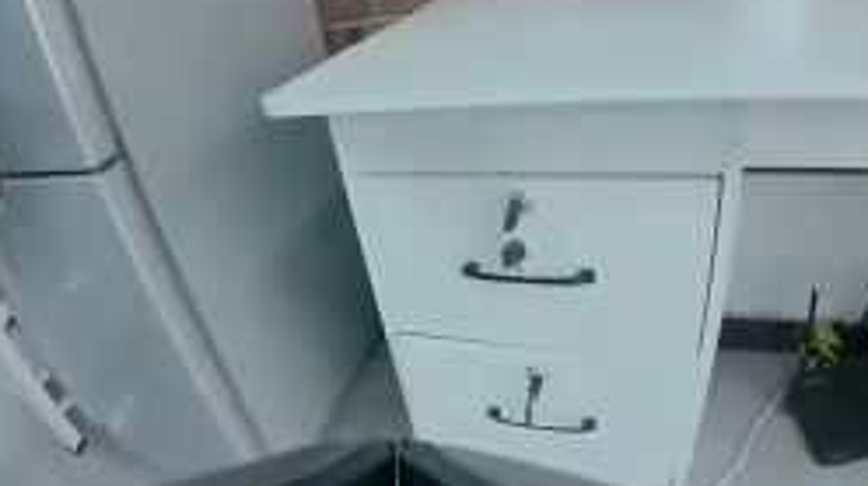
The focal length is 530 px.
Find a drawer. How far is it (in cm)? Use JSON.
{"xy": [610, 263], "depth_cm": 41.4}
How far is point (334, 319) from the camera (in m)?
1.010
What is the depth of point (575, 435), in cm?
52.3
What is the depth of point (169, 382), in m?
0.711
